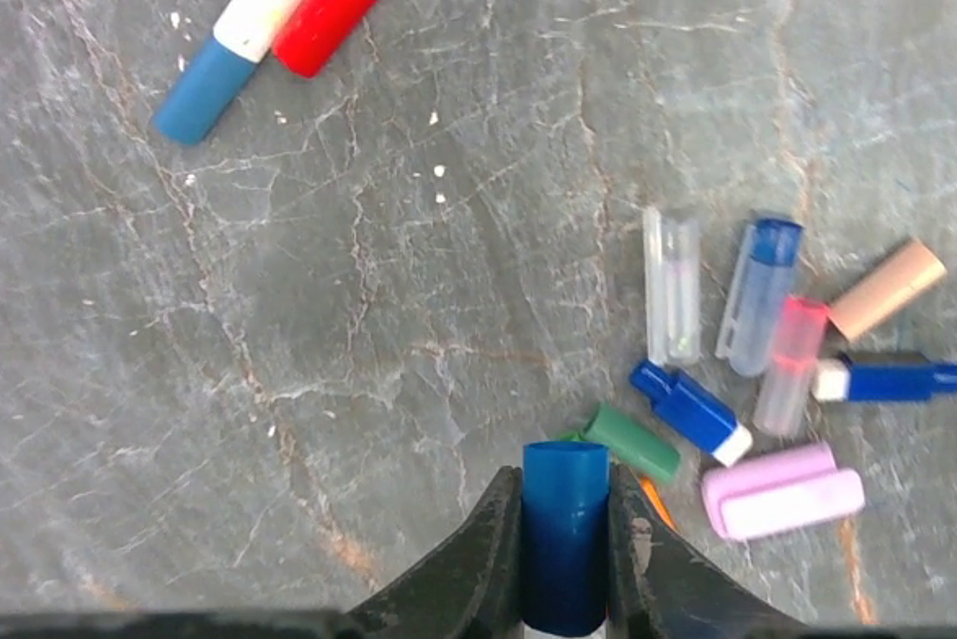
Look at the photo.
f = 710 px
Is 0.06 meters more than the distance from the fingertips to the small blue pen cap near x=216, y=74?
No.
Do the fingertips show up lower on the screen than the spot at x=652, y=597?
No.
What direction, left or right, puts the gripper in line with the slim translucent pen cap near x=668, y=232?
Right!
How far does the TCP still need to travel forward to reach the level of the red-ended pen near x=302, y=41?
Around 0.10 meters forward.
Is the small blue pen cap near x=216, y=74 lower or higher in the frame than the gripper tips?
The small blue pen cap near x=216, y=74 is higher in the frame.
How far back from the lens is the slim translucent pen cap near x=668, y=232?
Approximately 0.19 meters.
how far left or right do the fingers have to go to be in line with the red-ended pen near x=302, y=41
Looks like 0.07 meters left.
